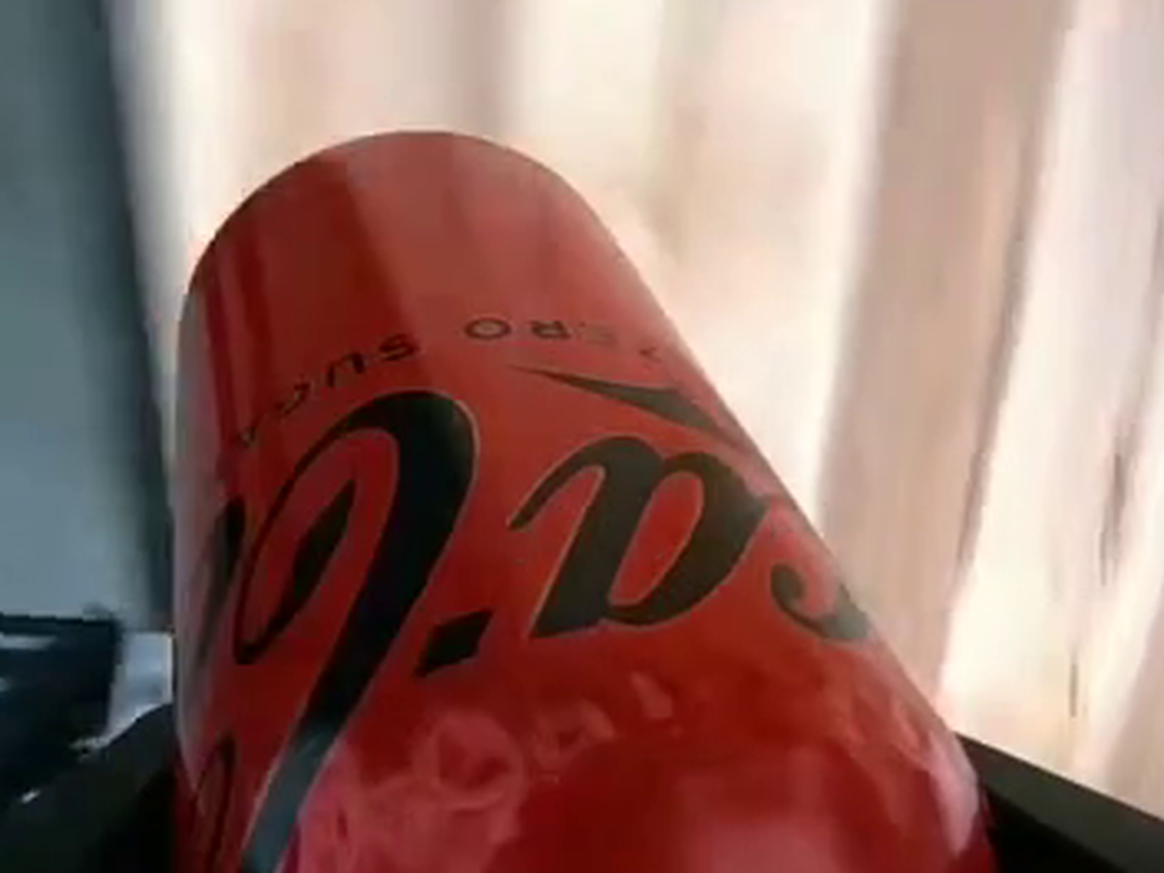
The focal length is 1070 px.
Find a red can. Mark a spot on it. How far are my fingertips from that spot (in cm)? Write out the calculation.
Where the fingertips would meet: pixel (577, 753), depth ≈ 10.9 cm
Red can: pixel (550, 739), depth ≈ 6.9 cm
Forward = object depth − fingertip depth = 6.9 − 10.9 = -4.0 cm
Right of the fingertips ≈ -0.6 cm
Down from the fingertips ≈ -0.8 cm
Straight-line distance = √(forward² + right² + down²) = √((-4.0)² + (-0.6)² + (-0.8)²) = 4.1 cm
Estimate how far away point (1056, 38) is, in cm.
25.2
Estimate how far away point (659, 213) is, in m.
0.278
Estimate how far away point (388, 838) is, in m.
0.070
